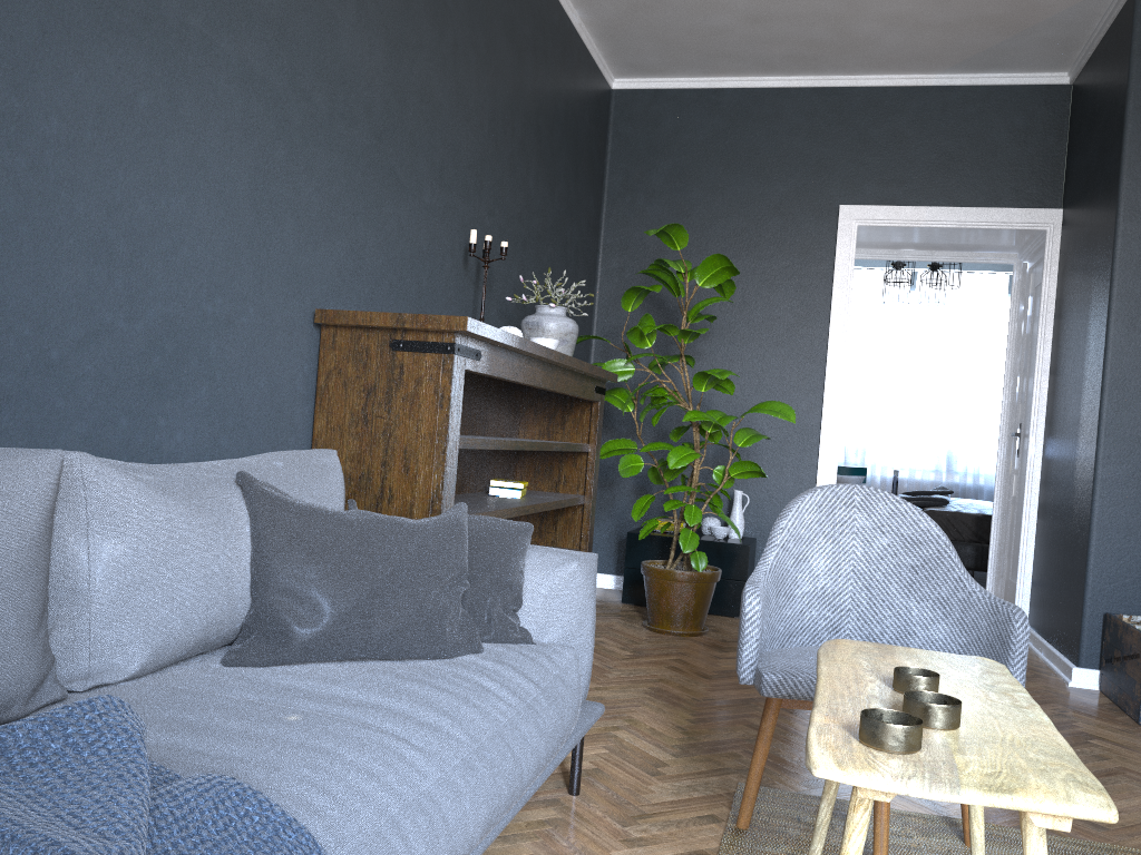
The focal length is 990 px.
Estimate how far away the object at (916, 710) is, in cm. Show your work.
Opposite edges: (861, 711), (961, 711)
Actual span ~ 13.0 cm
Span in the image = 961 - 861 = 100 px
Distance from the camera = focal length * actual span / span in the image = 990 * 13.0 / 100 = 128.7 cm
